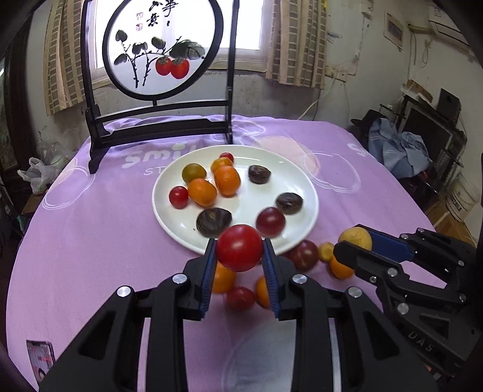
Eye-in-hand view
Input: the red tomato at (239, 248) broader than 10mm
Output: yes
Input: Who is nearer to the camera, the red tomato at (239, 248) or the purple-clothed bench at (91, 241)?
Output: the red tomato
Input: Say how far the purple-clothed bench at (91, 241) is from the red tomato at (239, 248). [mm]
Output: 254mm
